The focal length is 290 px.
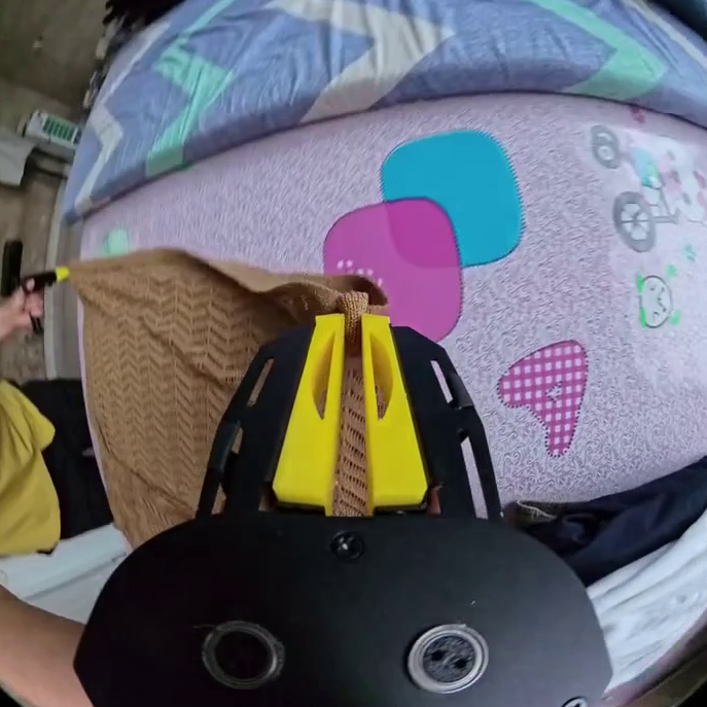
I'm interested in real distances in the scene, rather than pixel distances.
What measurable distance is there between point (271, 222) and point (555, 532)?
0.450 m

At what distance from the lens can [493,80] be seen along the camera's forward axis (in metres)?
0.206

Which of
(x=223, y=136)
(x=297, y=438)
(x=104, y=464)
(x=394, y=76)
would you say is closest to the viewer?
(x=297, y=438)

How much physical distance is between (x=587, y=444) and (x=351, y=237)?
34.7 centimetres

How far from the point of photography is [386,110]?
0.274 m

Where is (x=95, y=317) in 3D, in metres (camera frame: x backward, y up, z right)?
(-0.422, 0.056, -0.500)

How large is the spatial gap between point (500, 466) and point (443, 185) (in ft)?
1.001

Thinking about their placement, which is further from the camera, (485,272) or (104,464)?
(104,464)

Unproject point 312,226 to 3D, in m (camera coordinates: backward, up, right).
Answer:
(-0.315, 0.147, -0.048)

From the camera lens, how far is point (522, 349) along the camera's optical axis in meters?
0.262

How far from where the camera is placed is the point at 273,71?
0.820 ft

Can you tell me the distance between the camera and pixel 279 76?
9.79 inches

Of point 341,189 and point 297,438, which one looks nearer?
point 297,438

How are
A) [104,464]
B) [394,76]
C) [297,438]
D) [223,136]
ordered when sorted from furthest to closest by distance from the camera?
[104,464] > [223,136] > [394,76] > [297,438]

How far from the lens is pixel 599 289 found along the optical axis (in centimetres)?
23.0

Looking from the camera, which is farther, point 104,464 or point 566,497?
point 104,464

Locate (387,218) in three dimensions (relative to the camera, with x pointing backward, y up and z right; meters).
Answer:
(-0.289, 0.144, 0.038)

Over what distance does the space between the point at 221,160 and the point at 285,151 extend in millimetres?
117

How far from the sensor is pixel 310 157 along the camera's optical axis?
1.009 feet

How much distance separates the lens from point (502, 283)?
0.859ft

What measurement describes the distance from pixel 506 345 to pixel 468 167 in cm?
19.3

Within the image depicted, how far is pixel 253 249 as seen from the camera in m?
0.341

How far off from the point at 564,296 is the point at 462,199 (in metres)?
0.146
